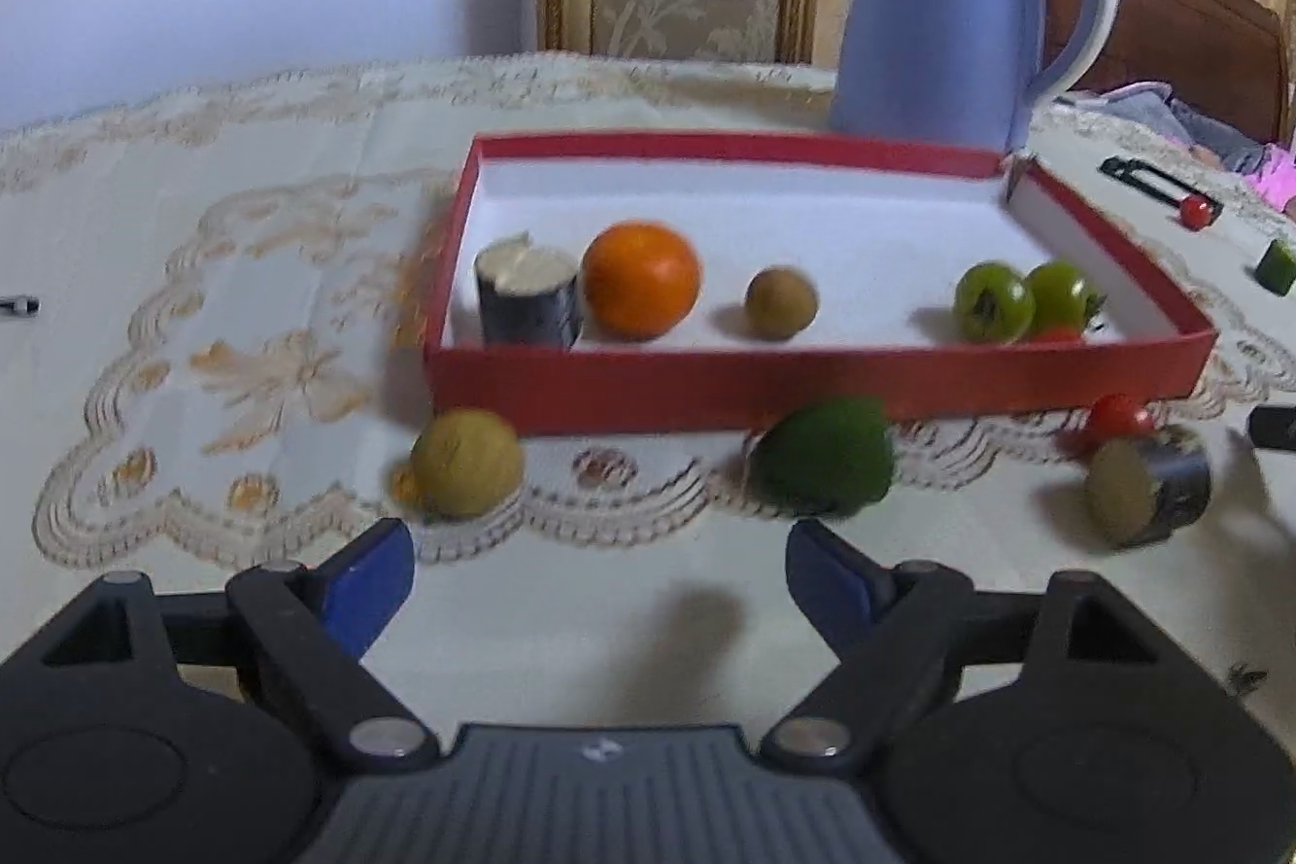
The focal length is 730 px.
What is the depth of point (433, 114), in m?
0.488
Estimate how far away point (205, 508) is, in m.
0.183
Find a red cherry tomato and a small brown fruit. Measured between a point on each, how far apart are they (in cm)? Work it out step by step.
Red cherry tomato: pixel (1115, 417), depth ~ 20.2 cm
Small brown fruit: pixel (780, 298), depth ~ 25.1 cm
Offset across the image ~ 12.0 cm
Depth offset = 25.1 - 20.2 = 4.9 cm
Total distance = sqrt(offset across the image**2 + depth offset**2) = sqrt(12.0**2 + 4.9**2) = 13.0 cm
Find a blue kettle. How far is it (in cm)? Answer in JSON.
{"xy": [942, 35], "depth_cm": 40.1}
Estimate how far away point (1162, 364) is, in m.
0.222
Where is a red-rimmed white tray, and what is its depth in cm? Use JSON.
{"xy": [883, 224], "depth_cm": 34.9}
